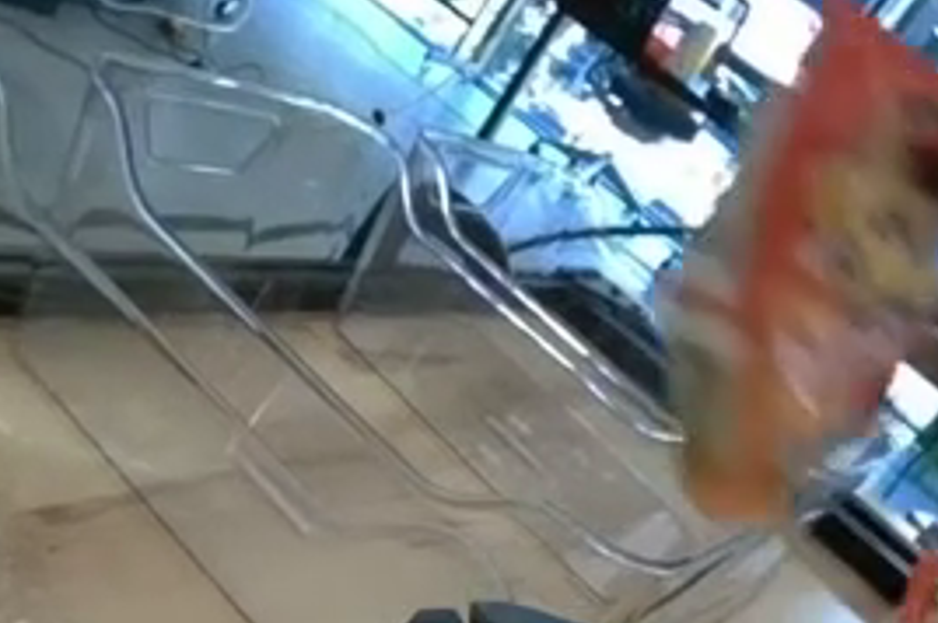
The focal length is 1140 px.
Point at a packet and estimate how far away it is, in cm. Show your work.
Pixel: (810, 288)
Edge pixels: (698, 507), (923, 56)
Size in the image = sqrt((923 - 698)^2 + (507 - 56)^2) = 504 px
Physical size: about 12.7 cm
Distance = focal length * physical size / size in the image = 1140 * 12.7 / 504 = 28.7 cm
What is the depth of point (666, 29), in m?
2.25
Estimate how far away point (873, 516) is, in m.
0.75
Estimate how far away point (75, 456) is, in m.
0.38
